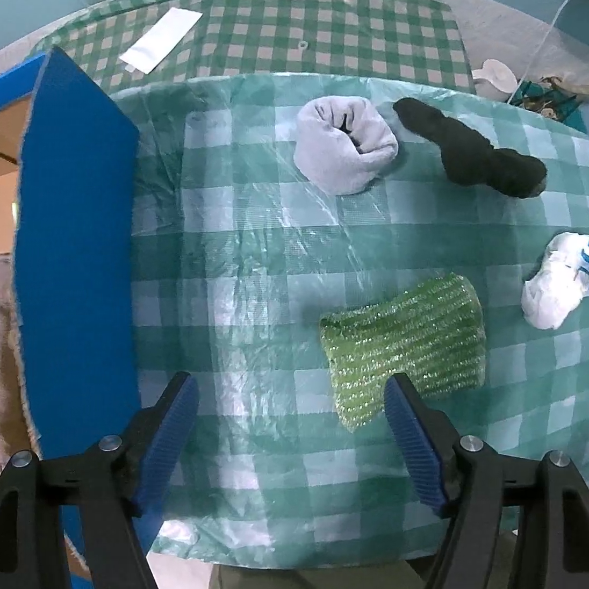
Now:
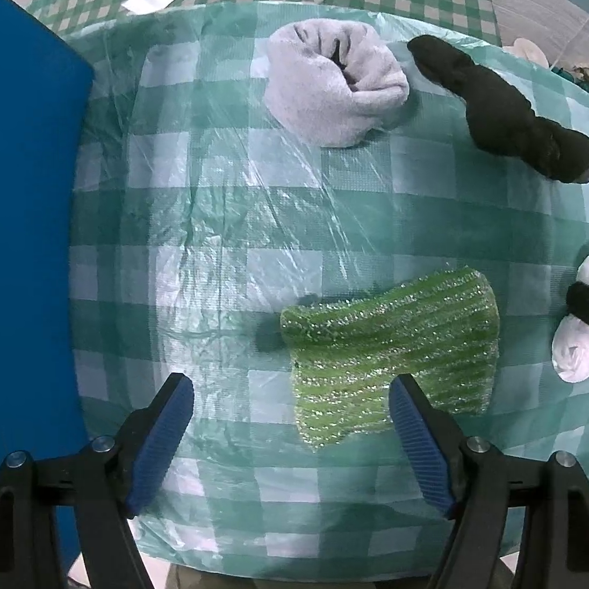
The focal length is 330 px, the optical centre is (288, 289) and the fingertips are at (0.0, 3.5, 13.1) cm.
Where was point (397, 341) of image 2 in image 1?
[407, 333]
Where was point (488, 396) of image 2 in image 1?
[483, 371]
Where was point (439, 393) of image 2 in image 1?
[444, 371]
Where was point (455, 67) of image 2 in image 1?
[430, 121]
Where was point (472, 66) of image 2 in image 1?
[442, 119]
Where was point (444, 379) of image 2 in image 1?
[446, 359]
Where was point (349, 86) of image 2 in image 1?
[357, 149]
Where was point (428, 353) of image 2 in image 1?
[431, 340]
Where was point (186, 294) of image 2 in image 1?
[240, 314]
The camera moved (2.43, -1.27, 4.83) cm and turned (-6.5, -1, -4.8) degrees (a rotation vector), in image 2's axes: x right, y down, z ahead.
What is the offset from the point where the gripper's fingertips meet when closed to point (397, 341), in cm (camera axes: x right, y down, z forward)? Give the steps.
In image 1: (407, 333)
Lens distortion: small
Corrected for the turn = (407, 333) rotated by (6.5, 1, 4.8) degrees = (410, 305)
Parallax in y = 305 - 341 = -36 px
Pixels from centre = 305 - 289 = 16 px
Depth = (focal length · move down - pixels from centre · move ahead) / parallax = (330 · (-1.27) - 16 · 4.83) / (-36) = (-419.1 - 77.28) / (-36) = -496.38 / (-36) = 13.8 cm
Right of the camera ≈ 4.8 cm
Down from the camera ≈ 2.3 cm
Offset = (right, down, depth) - fingertips = (4.8, 2.3, 13.8) - (0.0, 3.5, 13.1) = (4.8, -1.2, 0.7) cm
Between the fingers? maybe
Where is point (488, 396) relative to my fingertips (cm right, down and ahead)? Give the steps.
In image 1: (483, 371)
Lens distortion: large, but it mostly cancels out here
Corrected for the turn = (483, 371) rotated by (6.5, 1, 4.8) degrees = (480, 349)
Parallax in y = 349 - 396 = -47 px
Pixels from centre = 349 - 289 = 60 px
Depth = (focal length · move down - pixels from centre · move ahead) / parallax = (330 · (-1.27) - 60 · 4.83) / (-47) = (-419.1 - 289.8) / (-47) = -708.9 / (-47) = 15.1 cm
Right of the camera ≈ 11.0 cm
Down from the camera ≈ 5.9 cm
Offset = (right, down, depth) - fingertips = (11.0, 5.9, 15.1) - (0.0, 3.5, 13.1) = (11.0, 2.4, 2.0) cm
Between the fingers? no
